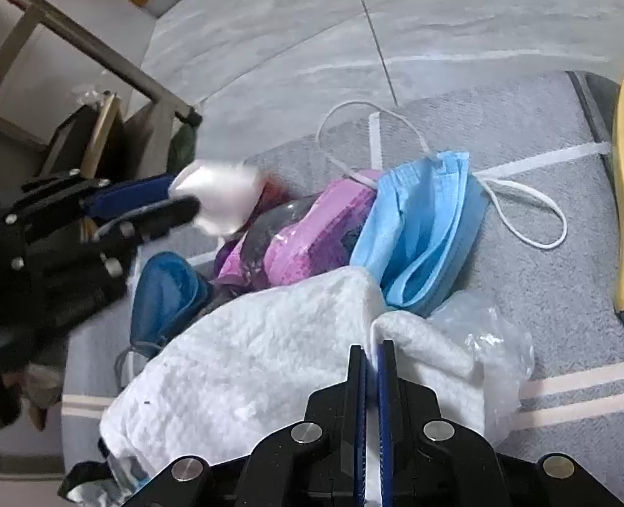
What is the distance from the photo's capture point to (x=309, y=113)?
0.612 metres

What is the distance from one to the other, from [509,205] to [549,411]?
10.8 centimetres

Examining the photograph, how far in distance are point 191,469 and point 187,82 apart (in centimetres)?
99.7

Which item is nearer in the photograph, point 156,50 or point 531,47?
point 531,47

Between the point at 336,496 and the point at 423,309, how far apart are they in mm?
118

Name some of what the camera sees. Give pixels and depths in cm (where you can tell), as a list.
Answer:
- white paper towel (261, 369): 13.9 cm
- clear plastic scrap (489, 328)

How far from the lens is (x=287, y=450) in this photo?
7.3 centimetres

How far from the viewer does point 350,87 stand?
0.582 meters

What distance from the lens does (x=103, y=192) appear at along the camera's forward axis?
0.661 ft

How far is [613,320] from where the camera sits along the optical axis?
0.136 m

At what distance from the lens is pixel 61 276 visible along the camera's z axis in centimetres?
15.2

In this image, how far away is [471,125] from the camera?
0.206 metres

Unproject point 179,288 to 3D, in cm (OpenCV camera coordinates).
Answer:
(-9.2, 2.3, 25.3)

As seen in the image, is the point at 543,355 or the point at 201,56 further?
the point at 201,56

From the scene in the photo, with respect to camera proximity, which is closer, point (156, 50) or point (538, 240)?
point (538, 240)

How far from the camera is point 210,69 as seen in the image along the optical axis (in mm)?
846

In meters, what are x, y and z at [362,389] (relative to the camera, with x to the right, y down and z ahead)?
(0.013, 0.037, 0.099)

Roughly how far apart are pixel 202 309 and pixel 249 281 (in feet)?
0.261
